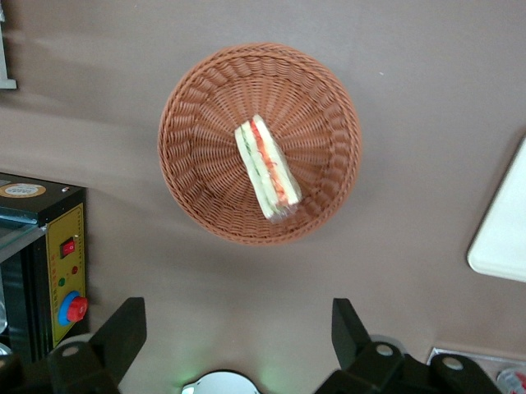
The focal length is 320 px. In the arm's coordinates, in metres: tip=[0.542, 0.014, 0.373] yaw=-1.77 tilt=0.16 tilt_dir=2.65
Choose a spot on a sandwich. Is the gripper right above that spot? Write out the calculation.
Sandwich: pixel (278, 192)
Going straight down, the gripper lands at: (264, 175)
Offset right in the picture ≈ 0.018 m
Offset up in the picture ≈ -0.019 m
Picture right, in the arm's axes = (cos(yaw), sin(yaw)) = (cos(-1.77), sin(-1.77)) = (-0.198, -0.980)
Picture up, in the arm's axes = (-sin(yaw), cos(yaw)) = (0.980, -0.198)
Move = offset right × picture right + offset up × picture up = 0.018 × (-0.198, -0.980) + (-0.019) × (0.980, -0.198) = (-0.022, -0.014) m
Target = tip + move = (0.542, 0.014) + (-0.022, -0.014) = (0.520, 0.000) m
Distance to move = √((-0.022)² + (-0.014)²) = 0.026 m
Lined up (within 0.02 m)? 0.026 ≥ 0.02, so no
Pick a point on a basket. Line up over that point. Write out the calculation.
Basket: pixel (273, 81)
Going straight down, the gripper lands at: (264, 175)
Offset right in the picture ≈ 0.011 m
Offset up in the picture ≈ 0.121 m
Picture right, in the arm's axes = (cos(yaw), sin(yaw)) = (cos(-1.77), sin(-1.77)) = (-0.198, -0.980)
Picture up, in the arm's axes = (-sin(yaw), cos(yaw)) = (0.980, -0.198)
Move = offset right × picture right + offset up × picture up = 0.011 × (-0.198, -0.980) + 0.121 × (0.980, -0.198) = (0.116, -0.035) m
Target = tip + move = (0.542, 0.014) + (0.116, -0.035) = (0.658, -0.021) m
Distance to move = √(0.116² + (-0.035)²) = 0.121 m
Lined up before moving (within 0.02 m)? 0.121 ≥ 0.02, so no
